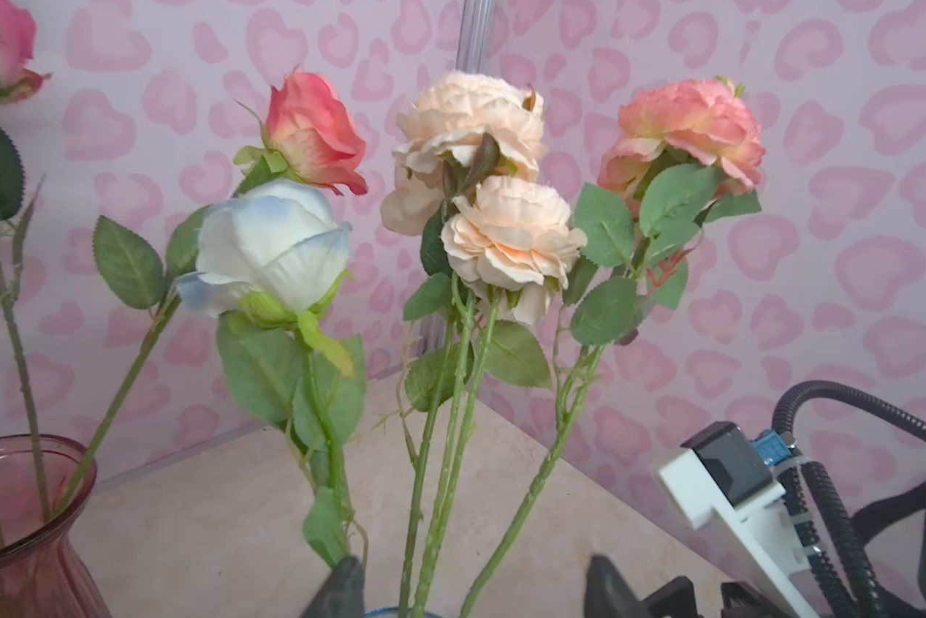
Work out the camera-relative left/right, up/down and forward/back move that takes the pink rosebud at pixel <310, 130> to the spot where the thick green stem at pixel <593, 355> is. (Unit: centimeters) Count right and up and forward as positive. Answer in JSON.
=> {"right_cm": 16.1, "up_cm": -12.4, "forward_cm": -5.0}
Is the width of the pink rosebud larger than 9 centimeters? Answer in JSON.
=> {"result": false}
